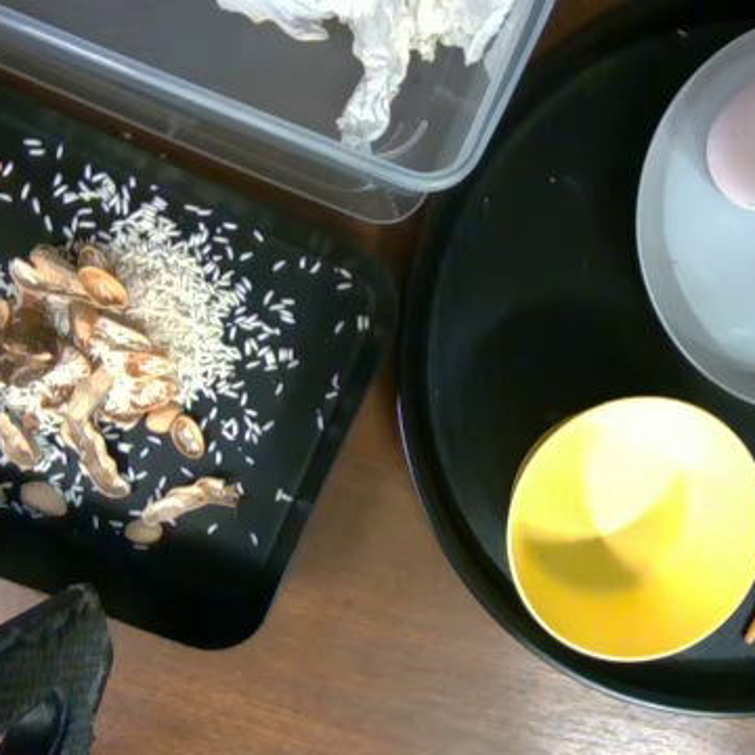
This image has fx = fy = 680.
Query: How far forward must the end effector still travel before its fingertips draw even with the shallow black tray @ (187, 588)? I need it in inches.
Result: Around 6.9in.
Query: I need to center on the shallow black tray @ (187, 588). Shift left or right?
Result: Left.
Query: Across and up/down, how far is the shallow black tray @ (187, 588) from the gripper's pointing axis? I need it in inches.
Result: Left 4.8in, down 6.3in.
